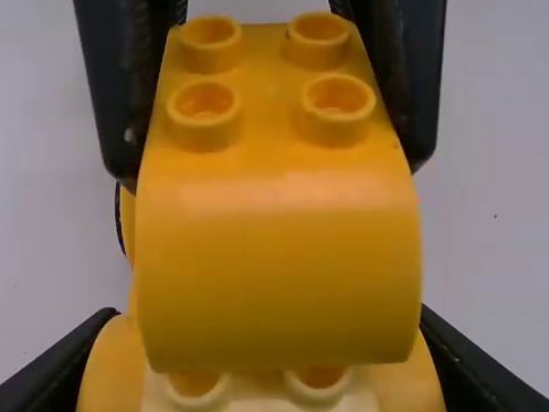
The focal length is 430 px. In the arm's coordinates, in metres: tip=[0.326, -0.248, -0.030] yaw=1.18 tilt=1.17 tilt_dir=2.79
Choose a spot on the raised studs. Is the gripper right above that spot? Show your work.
Raised studs: pixel (203, 107)
Going straight down, the gripper lands at: (261, 329)
Error right in the picture ≈ -0.003 m
Error up in the picture ≈ 0.011 m
Picture right, in the arm's axes = (cos(yaw), sin(yaw)) = (cos(1.18), sin(1.18)) = (0.381, 0.925)
Picture up, in the arm's axes = (-sin(yaw), cos(yaw)) = (-0.925, 0.381)
Move = error right × picture right + error up × picture up = -0.003 × (0.381, 0.925) + 0.011 × (-0.925, 0.381) = (-0.011, 0.001) m
Target = tip + move = (0.326, -0.248) + (-0.011, 0.001) = (0.315, -0.247) m
Length of the move = √((-0.011)² + 0.001²) = 0.011 m
Lined up (within 0.02 m)? 0.011 < 0.02, so yes
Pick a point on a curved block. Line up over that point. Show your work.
Curved block: pixel (278, 274)
Going straight down, the gripper lands at: (261, 329)
Error right in the picture ≈ 0.006 m
Error up in the picture ≈ -0.012 m (measured parallel to the ground, though from here the point appears above the landing spot)
Picture right, in the arm's axes = (cos(yaw), sin(yaw)) = (cos(1.18), sin(1.18)) = (0.381, 0.925)
Picture up, in the arm's axes = (-sin(yaw), cos(yaw)) = (-0.925, 0.381)
Move = error right × picture right + error up × picture up = 0.006 × (0.381, 0.925) + (-0.012) × (-0.925, 0.381) = (0.013, 0.001) m
Target = tip + move = (0.326, -0.248) + (0.013, 0.001) = (0.339, -0.247) m
Length of the move = √(0.013² + 0.001²) = 0.013 m
Lined up before moving (within 0.02 m)? 0.013 < 0.02, so yes
